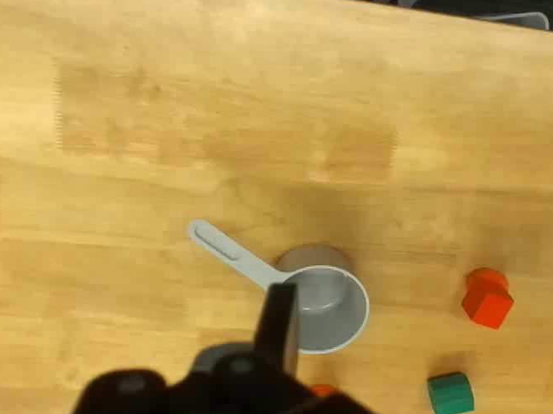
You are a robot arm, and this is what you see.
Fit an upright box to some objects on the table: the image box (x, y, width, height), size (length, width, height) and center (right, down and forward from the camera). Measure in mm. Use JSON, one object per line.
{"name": "orange object", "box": [462, 268, 52, 61], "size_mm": [40, 30, 54], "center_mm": [191, 78, 543]}

